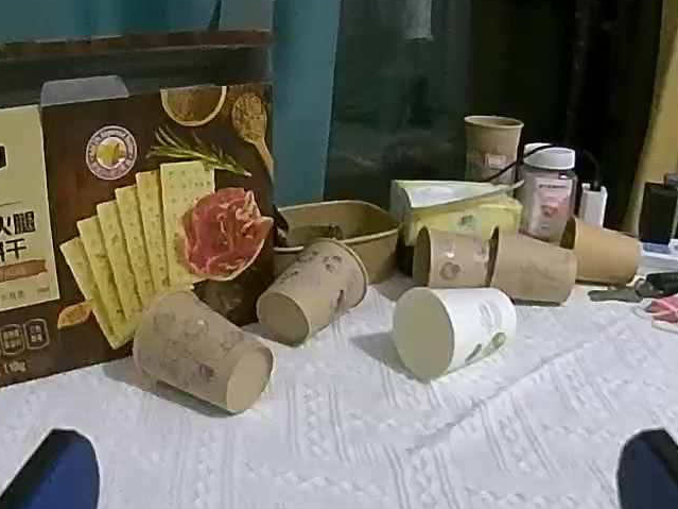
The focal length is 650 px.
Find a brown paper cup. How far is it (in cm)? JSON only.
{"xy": [189, 348], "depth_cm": 44.0}
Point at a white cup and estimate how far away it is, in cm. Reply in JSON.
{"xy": [442, 328], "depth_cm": 48.3}
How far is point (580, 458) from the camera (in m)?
0.411
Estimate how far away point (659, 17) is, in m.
1.060
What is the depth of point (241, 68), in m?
0.511
